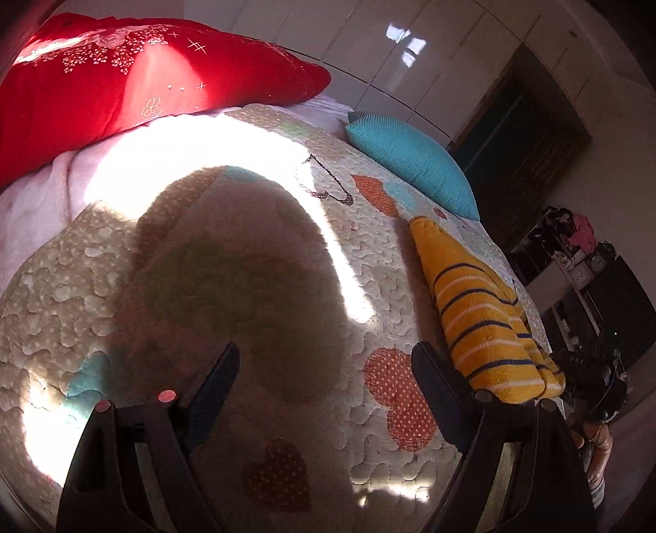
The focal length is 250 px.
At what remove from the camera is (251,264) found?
0.204 m

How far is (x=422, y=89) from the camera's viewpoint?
151.3cm

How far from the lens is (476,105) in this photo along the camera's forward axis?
1509 millimetres

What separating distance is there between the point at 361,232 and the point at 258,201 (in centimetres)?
13.9

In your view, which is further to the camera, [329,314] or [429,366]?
[329,314]

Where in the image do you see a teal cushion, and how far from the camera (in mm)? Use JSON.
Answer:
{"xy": [414, 160], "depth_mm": 541}

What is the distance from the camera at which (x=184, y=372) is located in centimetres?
12.3

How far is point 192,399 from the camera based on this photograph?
6.7 cm

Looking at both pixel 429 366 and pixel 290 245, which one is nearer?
pixel 429 366

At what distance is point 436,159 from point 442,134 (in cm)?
168.3

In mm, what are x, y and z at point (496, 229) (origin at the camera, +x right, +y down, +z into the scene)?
(1942, -512, 2348)

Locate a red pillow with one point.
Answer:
(135, 78)

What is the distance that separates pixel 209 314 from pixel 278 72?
24.15 inches

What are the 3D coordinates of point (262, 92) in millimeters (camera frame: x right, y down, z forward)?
(-145, -418, 457)

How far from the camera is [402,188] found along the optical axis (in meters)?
0.516

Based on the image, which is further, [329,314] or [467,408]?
[329,314]

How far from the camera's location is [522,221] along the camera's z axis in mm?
2005

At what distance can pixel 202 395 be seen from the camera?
0.237 feet

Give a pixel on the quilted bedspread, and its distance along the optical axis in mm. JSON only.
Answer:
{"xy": [254, 229], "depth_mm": 234}

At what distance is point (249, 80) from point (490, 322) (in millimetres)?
569
